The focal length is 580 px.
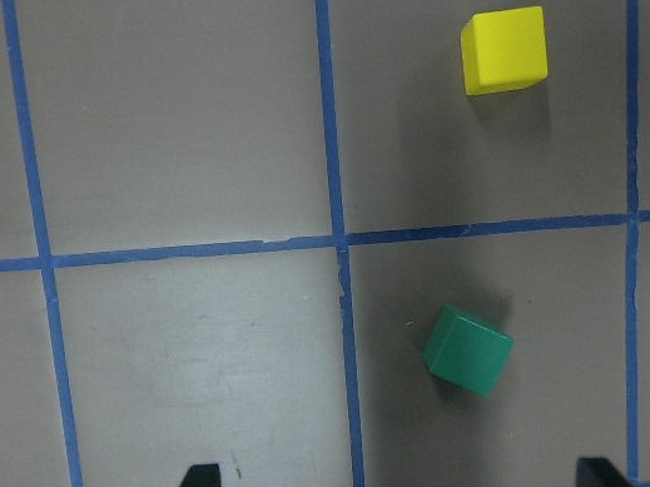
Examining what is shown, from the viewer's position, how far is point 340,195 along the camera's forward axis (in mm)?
472

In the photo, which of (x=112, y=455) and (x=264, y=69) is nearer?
(x=264, y=69)

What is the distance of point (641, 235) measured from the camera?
472 mm

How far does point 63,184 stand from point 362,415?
0.308m

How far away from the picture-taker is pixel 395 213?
0.472 m

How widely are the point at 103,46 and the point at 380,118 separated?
222 mm

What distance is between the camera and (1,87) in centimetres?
46.7

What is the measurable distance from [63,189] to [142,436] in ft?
0.702

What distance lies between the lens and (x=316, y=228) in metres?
0.474

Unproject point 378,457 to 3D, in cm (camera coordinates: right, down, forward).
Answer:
(4.6, 18.5, 49.3)

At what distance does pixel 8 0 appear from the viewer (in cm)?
46.0

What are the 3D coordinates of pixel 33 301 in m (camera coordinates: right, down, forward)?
(-0.238, 0.047, 0.483)

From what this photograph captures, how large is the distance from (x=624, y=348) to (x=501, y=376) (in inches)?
4.22

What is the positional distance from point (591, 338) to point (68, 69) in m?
0.477

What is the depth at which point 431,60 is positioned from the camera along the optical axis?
18.13 inches

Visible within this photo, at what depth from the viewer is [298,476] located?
0.495 m

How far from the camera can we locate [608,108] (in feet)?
1.516

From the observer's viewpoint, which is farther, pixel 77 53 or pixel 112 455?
pixel 112 455

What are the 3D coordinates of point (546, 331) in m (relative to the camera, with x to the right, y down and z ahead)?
(0.187, 0.074, 0.480)

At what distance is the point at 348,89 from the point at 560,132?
17.4 cm
